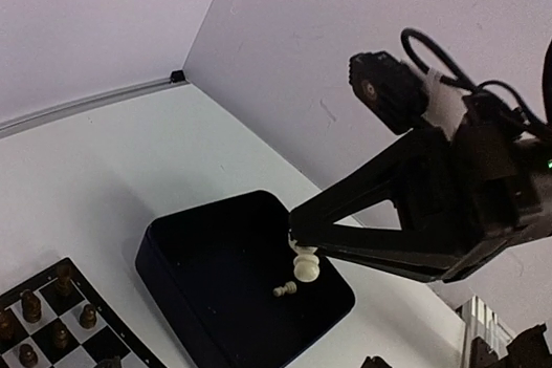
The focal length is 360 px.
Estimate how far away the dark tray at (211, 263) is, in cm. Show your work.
Physical span ≈ 19.8 cm
Edges: (190, 209), (295, 357)
Span in pixels = √((295 − 190)² + (357 − 209)²) = 181 px
Depth = focal length × physical span / span in pixels = 360 × 19.8 / 181 = 39.4 cm
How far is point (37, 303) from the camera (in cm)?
23.9
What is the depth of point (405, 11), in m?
0.455
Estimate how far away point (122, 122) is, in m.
0.509
